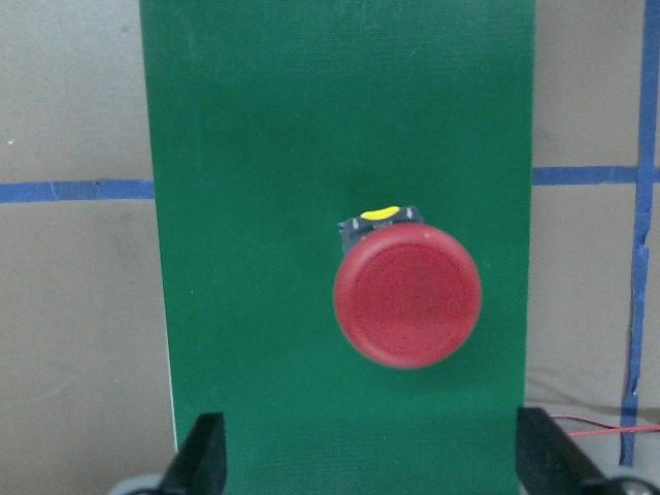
Do you need to move left to be aligned with the red button? Answer in JSON.
Answer: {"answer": false}
Where does the red button lie vertically with respect to the gripper's line of approach, according to the wrist camera, in metres? Answer in JSON. Use signs: + is up.
Answer: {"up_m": 0.042}
